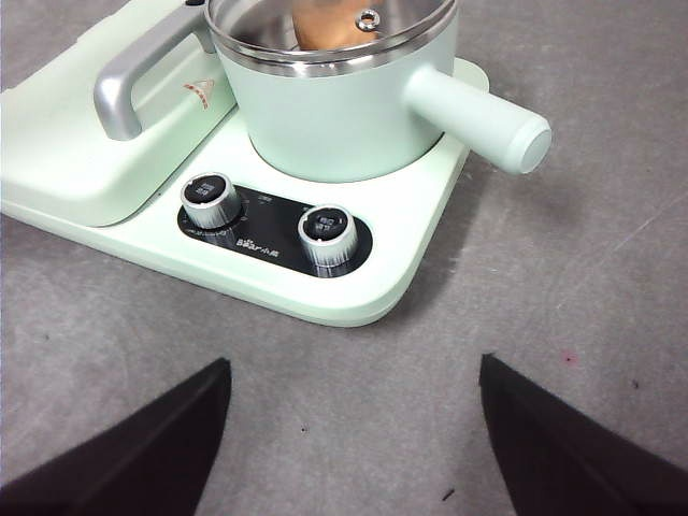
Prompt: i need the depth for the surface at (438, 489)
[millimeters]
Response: about 257mm

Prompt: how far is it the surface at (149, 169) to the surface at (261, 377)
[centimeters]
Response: about 15.9cm

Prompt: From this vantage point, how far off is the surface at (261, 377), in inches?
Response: about 12.1in

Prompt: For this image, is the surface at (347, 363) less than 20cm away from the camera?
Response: no

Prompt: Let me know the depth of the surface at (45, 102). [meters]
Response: about 0.372m

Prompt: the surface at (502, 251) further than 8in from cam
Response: yes

